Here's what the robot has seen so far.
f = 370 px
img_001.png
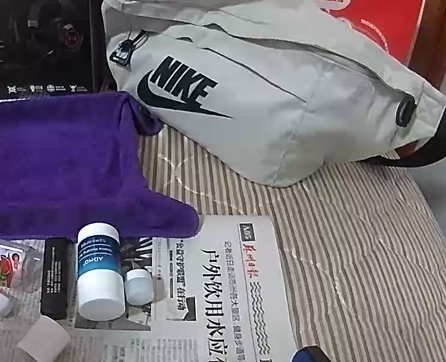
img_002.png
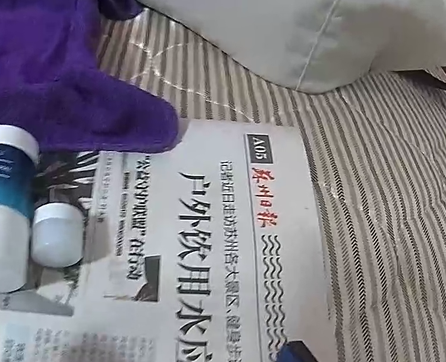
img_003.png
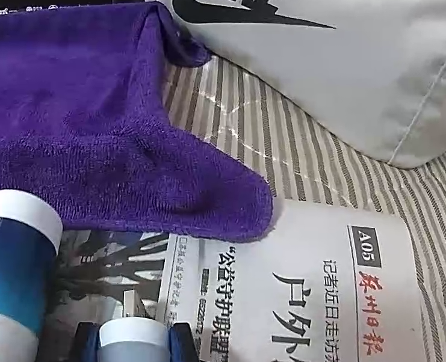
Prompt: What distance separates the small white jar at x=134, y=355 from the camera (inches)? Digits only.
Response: 3.7

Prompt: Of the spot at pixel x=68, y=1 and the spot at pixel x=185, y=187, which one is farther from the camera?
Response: spot at pixel x=68, y=1

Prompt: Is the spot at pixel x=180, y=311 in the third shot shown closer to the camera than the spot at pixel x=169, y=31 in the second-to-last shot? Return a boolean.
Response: True

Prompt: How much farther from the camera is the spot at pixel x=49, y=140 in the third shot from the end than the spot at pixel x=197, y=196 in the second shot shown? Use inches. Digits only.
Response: 9.2

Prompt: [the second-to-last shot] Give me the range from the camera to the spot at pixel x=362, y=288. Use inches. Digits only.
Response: 7.0

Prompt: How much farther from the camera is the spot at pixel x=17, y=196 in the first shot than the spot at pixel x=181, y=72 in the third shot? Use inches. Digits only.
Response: 2.5

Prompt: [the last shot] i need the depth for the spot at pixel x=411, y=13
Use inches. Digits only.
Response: 6.6

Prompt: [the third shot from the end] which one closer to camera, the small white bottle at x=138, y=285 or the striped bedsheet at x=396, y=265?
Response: small white bottle

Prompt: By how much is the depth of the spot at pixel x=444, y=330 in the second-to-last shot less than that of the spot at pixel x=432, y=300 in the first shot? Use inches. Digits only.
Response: 6.6

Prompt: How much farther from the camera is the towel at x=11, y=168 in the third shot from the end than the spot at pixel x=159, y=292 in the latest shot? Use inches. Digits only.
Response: 9.4

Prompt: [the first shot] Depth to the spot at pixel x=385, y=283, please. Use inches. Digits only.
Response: 13.7

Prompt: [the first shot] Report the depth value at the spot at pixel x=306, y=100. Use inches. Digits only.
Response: 13.7

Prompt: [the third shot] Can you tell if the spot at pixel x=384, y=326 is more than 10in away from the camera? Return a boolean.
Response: False

